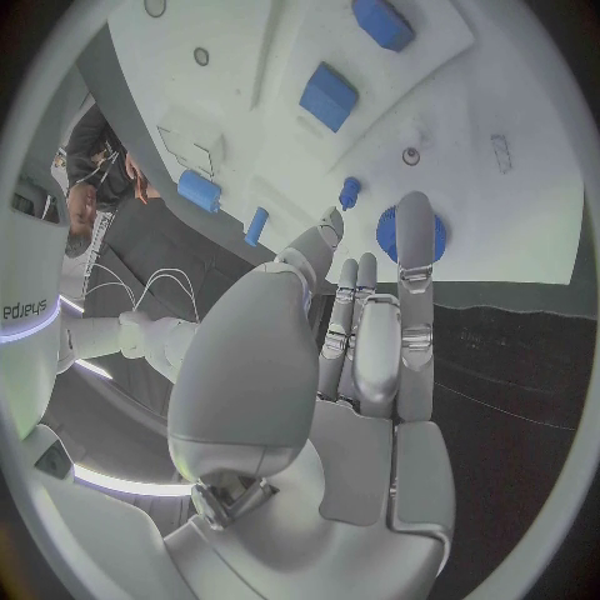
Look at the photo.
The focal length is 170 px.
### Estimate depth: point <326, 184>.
I'd estimate 130 millimetres.

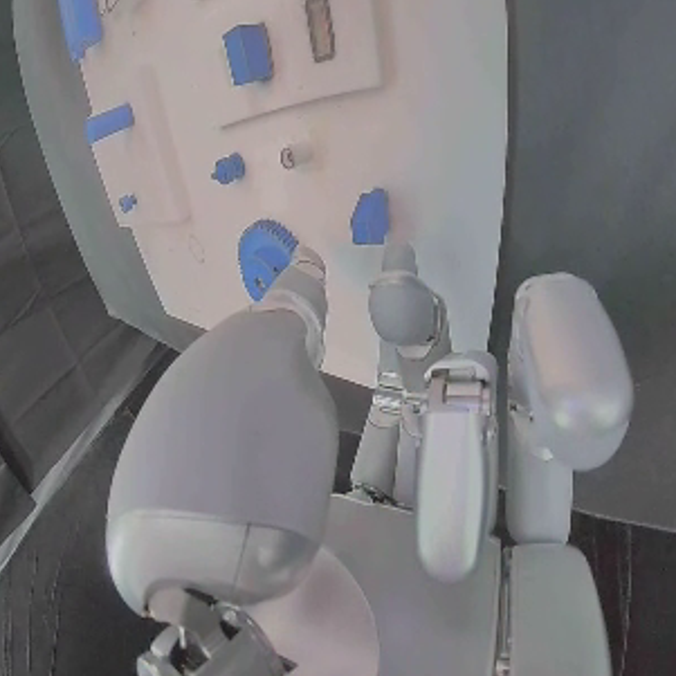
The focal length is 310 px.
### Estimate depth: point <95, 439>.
I'd estimate 1033 millimetres.

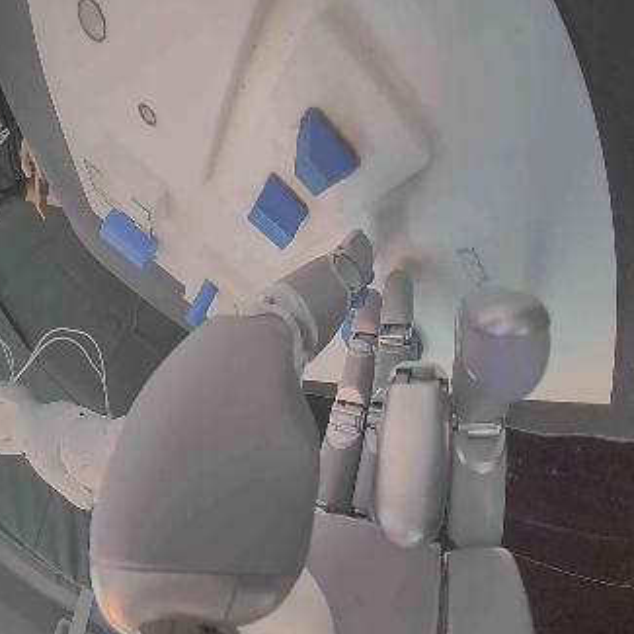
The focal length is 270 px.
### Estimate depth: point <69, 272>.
I'd estimate 917 millimetres.

